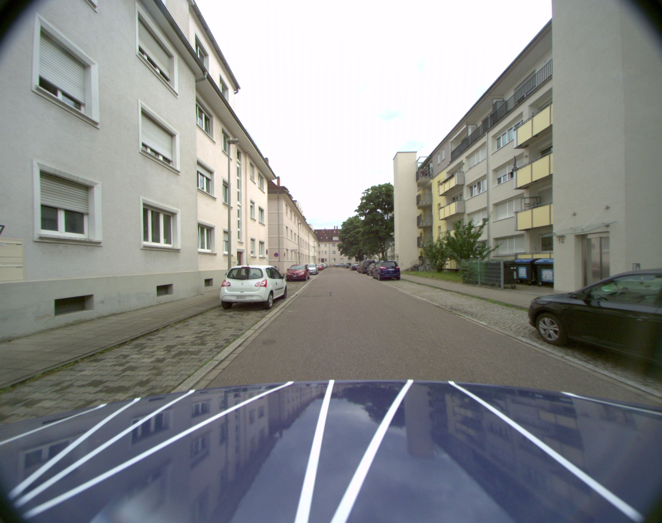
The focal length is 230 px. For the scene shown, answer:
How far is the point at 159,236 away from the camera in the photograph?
851cm

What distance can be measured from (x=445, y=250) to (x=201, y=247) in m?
20.2

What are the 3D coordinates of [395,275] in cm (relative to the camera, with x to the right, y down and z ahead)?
(514, 95, 1898)

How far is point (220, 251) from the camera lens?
525 inches

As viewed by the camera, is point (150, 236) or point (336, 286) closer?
point (150, 236)

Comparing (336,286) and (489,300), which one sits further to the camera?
(336,286)

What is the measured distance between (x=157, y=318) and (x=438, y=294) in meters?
11.1

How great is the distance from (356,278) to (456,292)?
1073 cm

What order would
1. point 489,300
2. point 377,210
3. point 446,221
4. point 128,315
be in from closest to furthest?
point 128,315, point 489,300, point 446,221, point 377,210

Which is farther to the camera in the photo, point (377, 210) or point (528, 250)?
point (377, 210)

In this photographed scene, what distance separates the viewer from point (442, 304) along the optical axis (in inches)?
353

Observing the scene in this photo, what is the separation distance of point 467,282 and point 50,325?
54.9 feet

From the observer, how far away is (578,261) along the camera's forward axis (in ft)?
28.1

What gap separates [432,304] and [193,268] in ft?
33.2

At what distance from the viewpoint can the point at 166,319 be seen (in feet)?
22.3

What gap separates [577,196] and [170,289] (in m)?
15.3

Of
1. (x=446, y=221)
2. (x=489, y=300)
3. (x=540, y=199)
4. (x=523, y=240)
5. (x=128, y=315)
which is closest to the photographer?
(x=128, y=315)

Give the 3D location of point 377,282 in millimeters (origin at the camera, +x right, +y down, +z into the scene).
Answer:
(3517, 1452, 18286)

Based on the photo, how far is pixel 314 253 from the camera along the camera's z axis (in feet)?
227

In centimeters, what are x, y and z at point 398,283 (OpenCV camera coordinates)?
(488, 140, 1713)

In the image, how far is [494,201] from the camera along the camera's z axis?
731 inches

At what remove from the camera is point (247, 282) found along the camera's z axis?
7553 millimetres

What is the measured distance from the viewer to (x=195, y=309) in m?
8.11
